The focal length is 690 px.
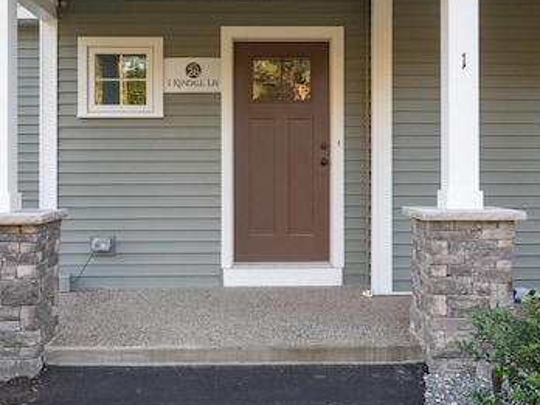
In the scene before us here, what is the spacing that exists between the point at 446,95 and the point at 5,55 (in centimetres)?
254

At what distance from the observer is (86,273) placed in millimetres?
5734

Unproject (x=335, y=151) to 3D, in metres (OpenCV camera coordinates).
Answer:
(0.55, -0.43, 5.73)

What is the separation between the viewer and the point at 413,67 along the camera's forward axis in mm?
5524

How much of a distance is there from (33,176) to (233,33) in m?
2.05

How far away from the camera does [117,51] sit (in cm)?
568

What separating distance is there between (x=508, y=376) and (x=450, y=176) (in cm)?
136

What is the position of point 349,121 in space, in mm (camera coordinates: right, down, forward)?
(661, -669, 5717)

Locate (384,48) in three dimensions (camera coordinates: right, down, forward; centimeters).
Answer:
(90, -122, 546)

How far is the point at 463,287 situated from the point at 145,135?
3003 mm

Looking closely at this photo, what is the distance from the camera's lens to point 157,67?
5658 millimetres

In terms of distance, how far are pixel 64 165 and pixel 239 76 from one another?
5.32 ft

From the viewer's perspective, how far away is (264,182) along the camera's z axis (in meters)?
5.83

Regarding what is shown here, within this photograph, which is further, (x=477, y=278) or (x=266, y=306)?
(x=266, y=306)

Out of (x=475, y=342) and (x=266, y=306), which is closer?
(x=475, y=342)

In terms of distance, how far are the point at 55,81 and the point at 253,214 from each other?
1.96 meters

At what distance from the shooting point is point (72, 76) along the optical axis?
5663mm

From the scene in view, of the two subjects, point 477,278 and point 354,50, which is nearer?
point 477,278

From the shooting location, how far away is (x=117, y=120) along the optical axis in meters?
5.71

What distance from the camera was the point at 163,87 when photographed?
5.68m

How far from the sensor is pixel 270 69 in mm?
5802
